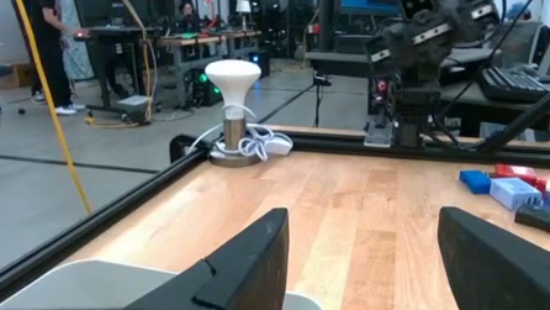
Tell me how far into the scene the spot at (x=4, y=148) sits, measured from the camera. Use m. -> About 3.661m
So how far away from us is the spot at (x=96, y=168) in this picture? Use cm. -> About 313.3cm
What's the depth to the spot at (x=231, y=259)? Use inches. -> About 3.0in
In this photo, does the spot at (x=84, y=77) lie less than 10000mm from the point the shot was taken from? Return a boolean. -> True
